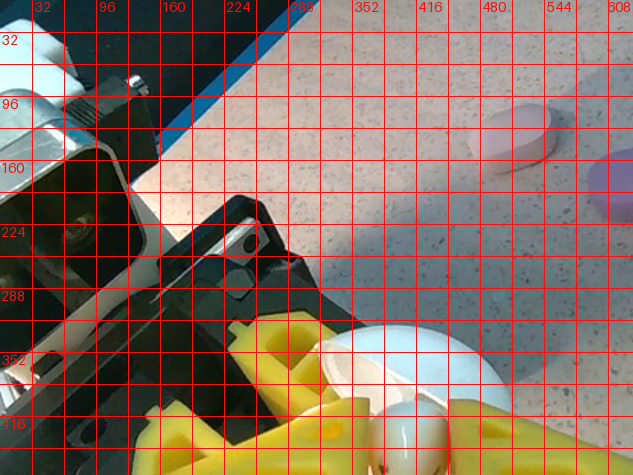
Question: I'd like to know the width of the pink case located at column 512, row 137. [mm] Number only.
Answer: 59

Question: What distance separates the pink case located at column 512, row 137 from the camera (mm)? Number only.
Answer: 402

